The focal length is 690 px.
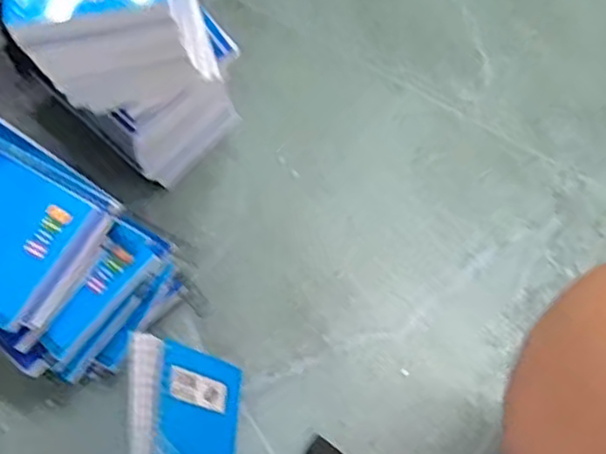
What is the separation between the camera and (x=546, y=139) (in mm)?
523

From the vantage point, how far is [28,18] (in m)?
0.360

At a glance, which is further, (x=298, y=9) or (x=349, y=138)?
(x=298, y=9)

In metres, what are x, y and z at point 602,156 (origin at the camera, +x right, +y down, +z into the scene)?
(0.222, -0.052, 0.516)

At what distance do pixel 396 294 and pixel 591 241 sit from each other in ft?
0.475

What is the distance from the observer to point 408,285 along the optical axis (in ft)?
1.567

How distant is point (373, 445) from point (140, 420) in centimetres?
15.2

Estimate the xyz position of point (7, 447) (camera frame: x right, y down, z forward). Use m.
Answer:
(-0.196, 0.146, 0.445)

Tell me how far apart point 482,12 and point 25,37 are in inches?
14.14

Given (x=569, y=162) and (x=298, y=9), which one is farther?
(x=298, y=9)

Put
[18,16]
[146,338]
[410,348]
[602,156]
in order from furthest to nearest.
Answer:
[602,156]
[410,348]
[146,338]
[18,16]

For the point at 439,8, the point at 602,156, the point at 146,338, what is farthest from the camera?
the point at 439,8

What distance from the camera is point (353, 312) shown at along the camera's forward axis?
0.470 m

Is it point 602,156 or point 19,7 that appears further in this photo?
point 602,156

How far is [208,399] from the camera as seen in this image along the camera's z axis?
0.424m

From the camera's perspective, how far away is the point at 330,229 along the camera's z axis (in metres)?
0.494

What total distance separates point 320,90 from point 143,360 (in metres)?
0.255

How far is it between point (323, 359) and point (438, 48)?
0.885 ft

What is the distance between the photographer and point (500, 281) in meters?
0.477

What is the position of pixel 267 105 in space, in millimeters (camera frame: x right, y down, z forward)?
(-27, -91, 537)

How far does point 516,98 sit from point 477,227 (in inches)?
4.46

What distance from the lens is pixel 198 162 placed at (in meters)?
0.534

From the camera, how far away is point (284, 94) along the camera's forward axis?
0.539m
